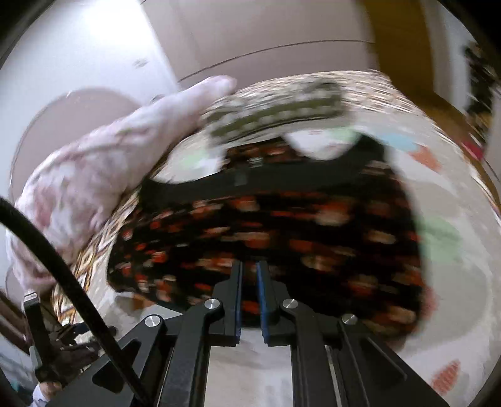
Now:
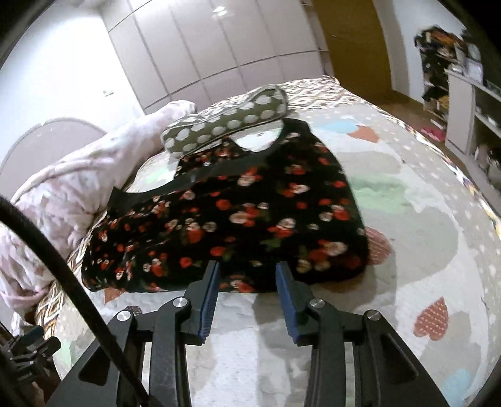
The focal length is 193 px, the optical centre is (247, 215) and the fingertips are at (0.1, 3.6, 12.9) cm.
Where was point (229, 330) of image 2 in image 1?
[268, 367]
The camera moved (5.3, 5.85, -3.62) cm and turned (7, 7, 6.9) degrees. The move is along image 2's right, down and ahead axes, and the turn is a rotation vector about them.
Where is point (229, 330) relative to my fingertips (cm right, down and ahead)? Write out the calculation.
Match in image 1: (268, 367)
Lens distortion: too large to triangulate
Depth ≈ 17.5 cm
Right of the camera ≈ -1.9 cm
Down from the camera ≈ 12.0 cm
Offset = (right, down, depth) − fingertips = (-1.9, 12.0, 17.5) − (0.1, 3.6, 12.9) = (-2.0, 8.4, 4.6) cm
Between the fingers? no
